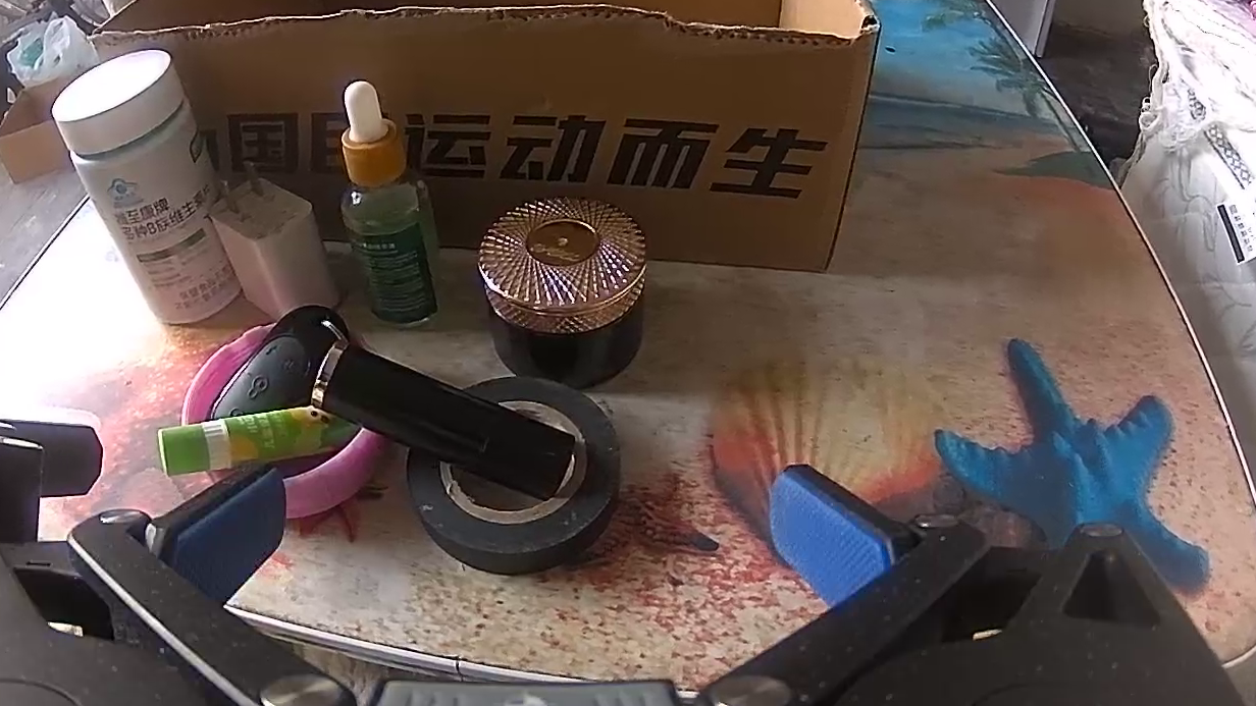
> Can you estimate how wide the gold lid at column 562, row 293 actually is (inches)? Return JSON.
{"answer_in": 2.2}
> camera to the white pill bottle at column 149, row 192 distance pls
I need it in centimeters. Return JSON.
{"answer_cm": 27.2}
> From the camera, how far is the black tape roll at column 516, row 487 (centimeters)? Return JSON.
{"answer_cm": 23.2}
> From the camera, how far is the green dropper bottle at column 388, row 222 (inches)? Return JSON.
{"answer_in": 10.7}
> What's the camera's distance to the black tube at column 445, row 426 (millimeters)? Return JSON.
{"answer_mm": 232}
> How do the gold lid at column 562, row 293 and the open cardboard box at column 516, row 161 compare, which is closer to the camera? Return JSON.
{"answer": "gold lid"}
